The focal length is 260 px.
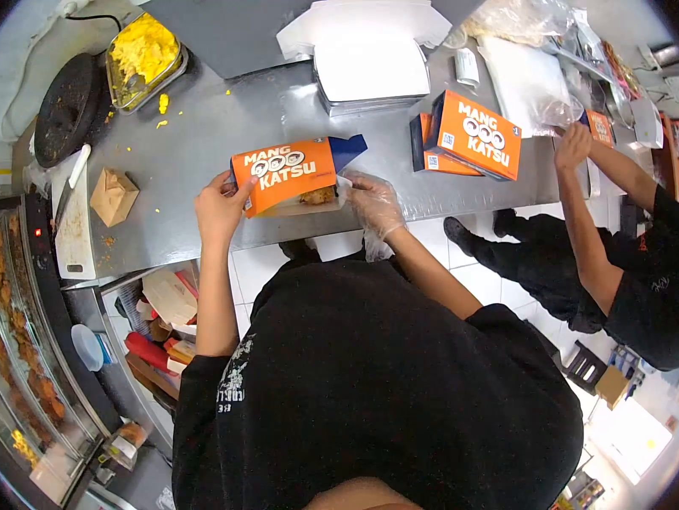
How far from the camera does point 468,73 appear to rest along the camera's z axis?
42.1 centimetres

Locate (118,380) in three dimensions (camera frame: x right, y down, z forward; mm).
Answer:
(-701, 404, 533)

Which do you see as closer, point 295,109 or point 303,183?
point 303,183

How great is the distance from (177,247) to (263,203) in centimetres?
27.2

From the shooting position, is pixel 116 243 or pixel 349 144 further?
pixel 116 243

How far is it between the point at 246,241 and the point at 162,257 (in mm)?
210

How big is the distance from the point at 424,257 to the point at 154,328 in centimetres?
136.9

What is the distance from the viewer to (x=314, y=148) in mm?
382

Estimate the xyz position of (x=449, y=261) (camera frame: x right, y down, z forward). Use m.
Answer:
(0.642, 0.036, 1.430)

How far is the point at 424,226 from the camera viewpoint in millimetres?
1437

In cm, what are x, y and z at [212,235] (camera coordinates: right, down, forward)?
(-17.8, -2.7, 33.7)

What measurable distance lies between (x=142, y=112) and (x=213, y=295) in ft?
1.599

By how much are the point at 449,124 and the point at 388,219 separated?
190 mm

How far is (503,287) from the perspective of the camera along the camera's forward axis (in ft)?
4.869

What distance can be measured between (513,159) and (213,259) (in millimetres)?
524

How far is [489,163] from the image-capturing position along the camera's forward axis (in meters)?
0.370

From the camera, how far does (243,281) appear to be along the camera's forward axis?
143.4 cm

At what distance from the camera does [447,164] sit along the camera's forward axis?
1.405 ft

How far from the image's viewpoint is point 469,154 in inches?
14.45

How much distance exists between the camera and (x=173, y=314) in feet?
3.137
